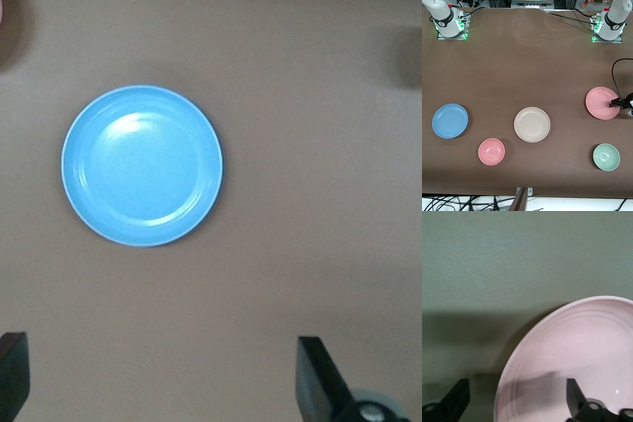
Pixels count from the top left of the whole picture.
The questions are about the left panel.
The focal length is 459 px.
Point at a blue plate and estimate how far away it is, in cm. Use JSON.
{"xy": [142, 166], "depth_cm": 57.8}
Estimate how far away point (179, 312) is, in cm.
59.9
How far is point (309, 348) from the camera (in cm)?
13.6
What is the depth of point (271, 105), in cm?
58.0
